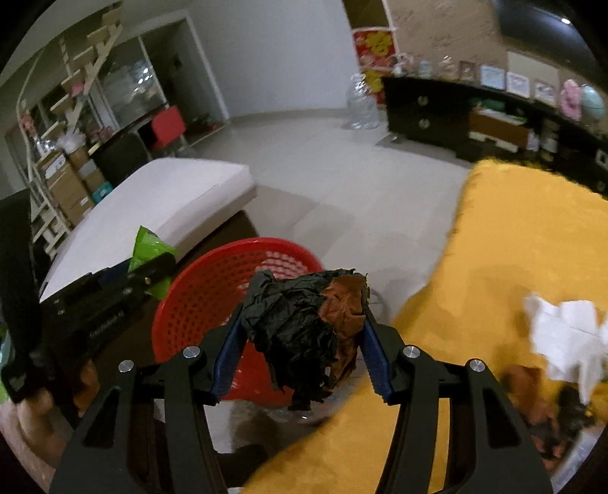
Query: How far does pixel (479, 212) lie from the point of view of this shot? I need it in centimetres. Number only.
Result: 24.6
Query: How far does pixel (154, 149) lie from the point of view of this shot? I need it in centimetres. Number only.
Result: 182.3
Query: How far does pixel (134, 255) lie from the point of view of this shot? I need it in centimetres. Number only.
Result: 17.4
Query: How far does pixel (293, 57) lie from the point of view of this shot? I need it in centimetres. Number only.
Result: 168.0
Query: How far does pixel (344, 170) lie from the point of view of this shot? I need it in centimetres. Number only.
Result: 117.8
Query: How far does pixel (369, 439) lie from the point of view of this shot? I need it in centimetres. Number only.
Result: 12.7
